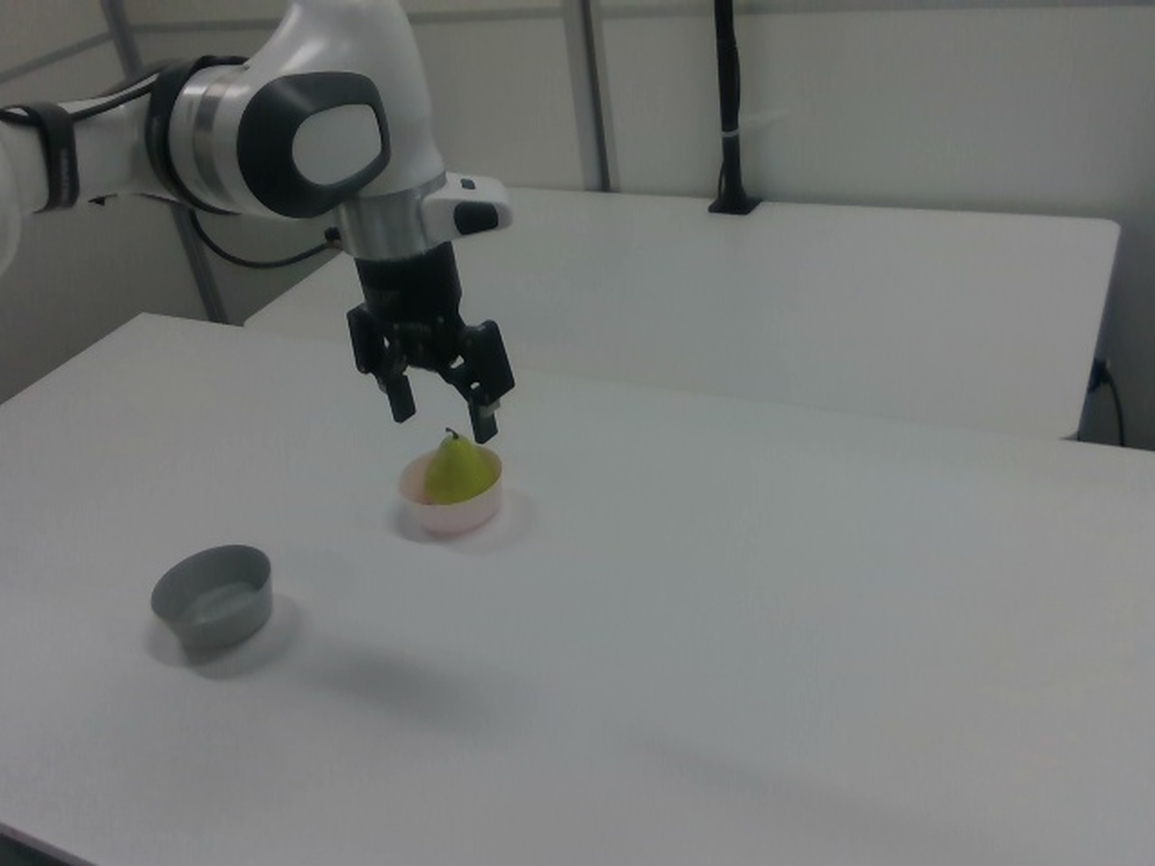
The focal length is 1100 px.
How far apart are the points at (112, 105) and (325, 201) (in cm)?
15.6
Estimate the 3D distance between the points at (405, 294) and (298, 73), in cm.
18.2
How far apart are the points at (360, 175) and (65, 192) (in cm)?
18.3
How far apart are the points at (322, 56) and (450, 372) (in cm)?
25.3
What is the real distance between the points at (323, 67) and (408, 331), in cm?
22.4
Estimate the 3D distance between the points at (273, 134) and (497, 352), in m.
0.243
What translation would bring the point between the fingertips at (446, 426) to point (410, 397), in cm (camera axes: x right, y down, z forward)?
-3.4, -2.5, 2.2
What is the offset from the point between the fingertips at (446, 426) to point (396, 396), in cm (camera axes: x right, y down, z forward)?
-4.4, -2.6, 0.7
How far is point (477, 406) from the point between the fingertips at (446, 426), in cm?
6.0
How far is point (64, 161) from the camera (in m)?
0.686
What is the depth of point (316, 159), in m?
0.693
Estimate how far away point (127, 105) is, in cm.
72.5
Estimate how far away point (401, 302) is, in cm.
81.9
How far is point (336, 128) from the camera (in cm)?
69.8
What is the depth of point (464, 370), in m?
0.861
